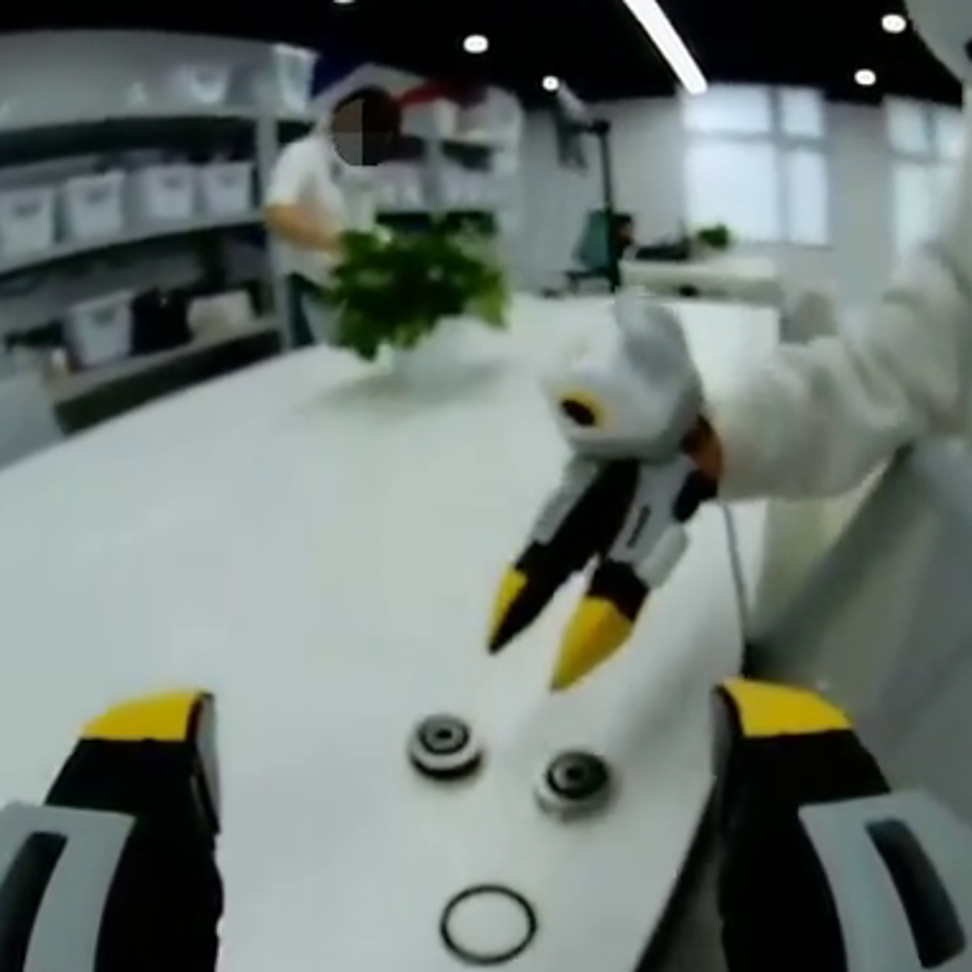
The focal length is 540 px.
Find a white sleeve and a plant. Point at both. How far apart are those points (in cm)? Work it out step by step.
White sleeve: at (807, 422), depth ≈ 29.5 cm
Plant: at (399, 281), depth ≈ 87.4 cm
Offset across the image ≈ 40.8 cm
Depth offset = 87.4 - 29.5 = 57.9 cm
Distance = √(offset across the image² + depth offset²) = √(40.8² + 57.9²) = 70.8 cm
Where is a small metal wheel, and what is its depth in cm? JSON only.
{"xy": [445, 753], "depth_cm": 26.8}
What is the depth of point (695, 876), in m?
0.20
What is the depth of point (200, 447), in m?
0.82
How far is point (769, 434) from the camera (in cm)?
30.2
